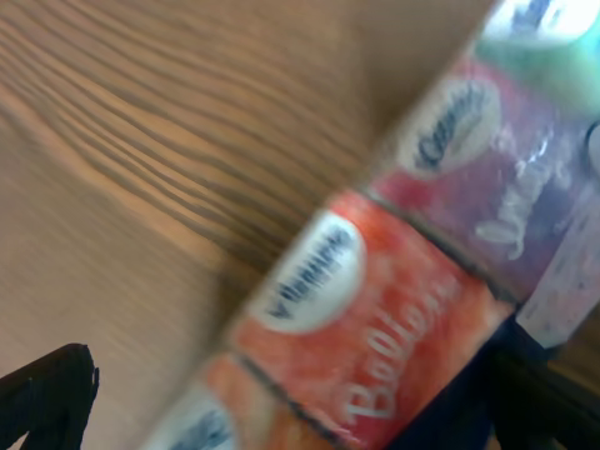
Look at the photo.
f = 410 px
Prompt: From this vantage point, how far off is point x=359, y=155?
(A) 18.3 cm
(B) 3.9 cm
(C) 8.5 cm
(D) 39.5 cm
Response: (A) 18.3 cm

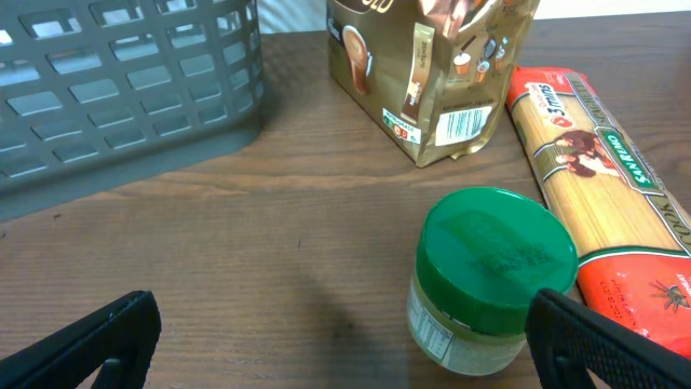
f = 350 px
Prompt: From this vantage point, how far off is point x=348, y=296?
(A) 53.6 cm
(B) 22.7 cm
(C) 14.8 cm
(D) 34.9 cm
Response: (B) 22.7 cm

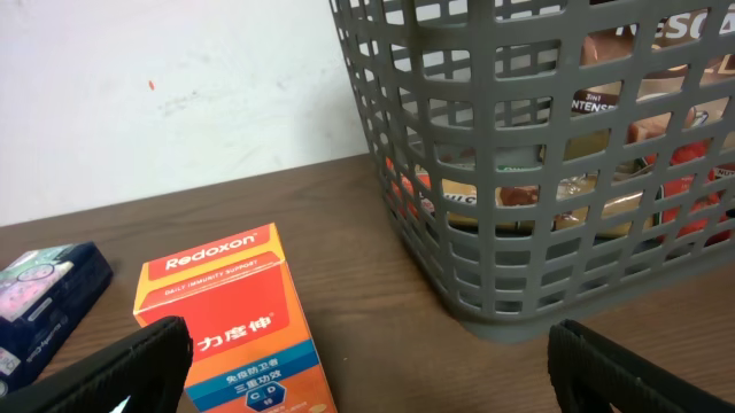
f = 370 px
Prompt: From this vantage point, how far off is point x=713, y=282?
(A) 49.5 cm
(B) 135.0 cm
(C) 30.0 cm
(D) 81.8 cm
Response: (C) 30.0 cm

